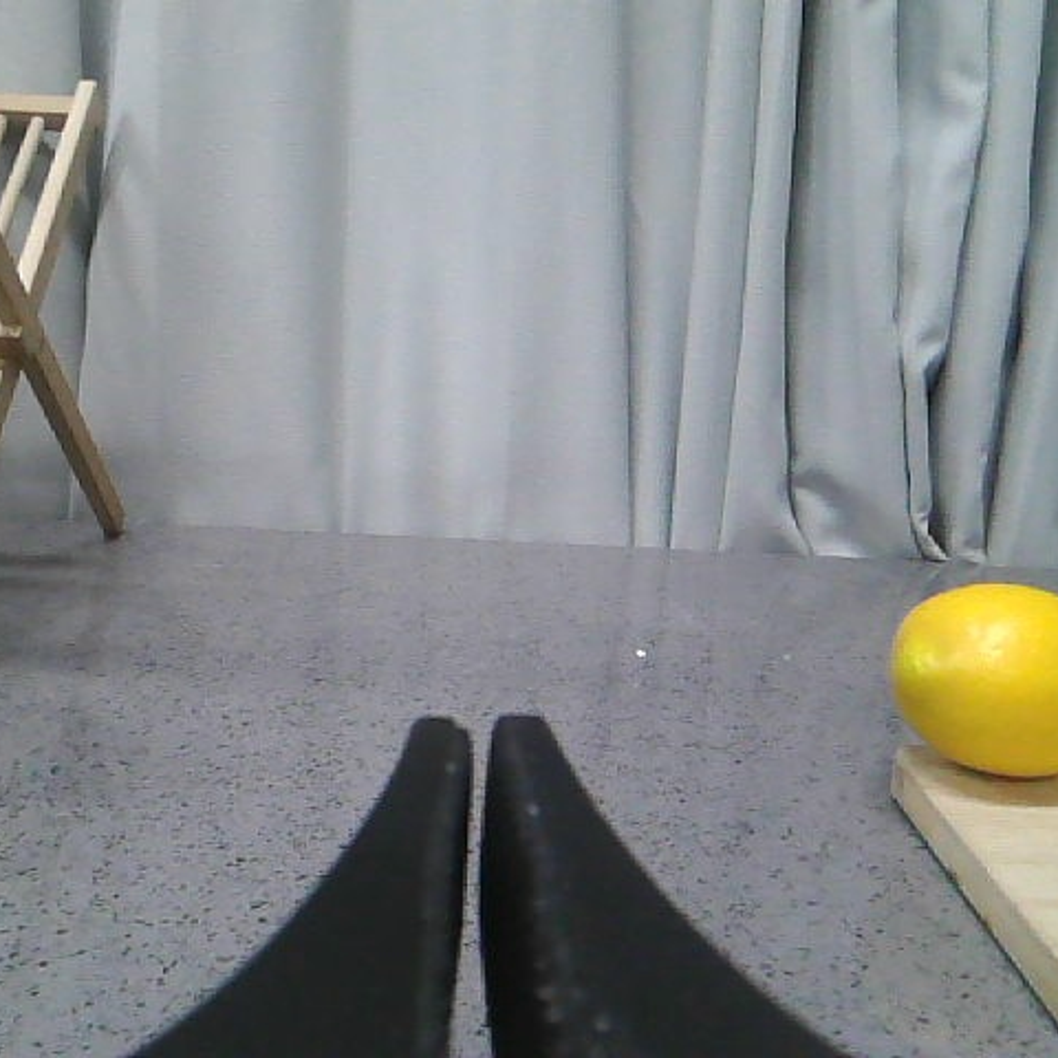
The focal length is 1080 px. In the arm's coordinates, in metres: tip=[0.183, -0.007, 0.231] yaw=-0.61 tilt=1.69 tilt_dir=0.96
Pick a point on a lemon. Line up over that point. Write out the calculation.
Lemon: at (1017, 682)
Where the gripper would land: below the image
Offset right in the image ≈ 0.175 m
Offset up in the image ≈ 0.212 m
Image right, in the arm's axes = (cos(yaw), sin(yaw)) = (cos(-0.61), sin(-0.61)) = (0.820, -0.573)
Image up, in the arm's axes = (-sin(yaw), cos(yaw)) = (0.573, 0.820)
Move = offset right × image right + offset up × image up = 0.175 × (0.820, -0.573) + 0.212 × (0.573, 0.820) = (0.265, 0.074) m
Goal = tip + move = (0.183, -0.007) + (0.265, 0.074) = (0.448, 0.067) m
Distance to move = √(0.265² + 0.074²) = 0.275 m
Lined up already (within 0.02 m)? 0.275 ≥ 0.02, so no
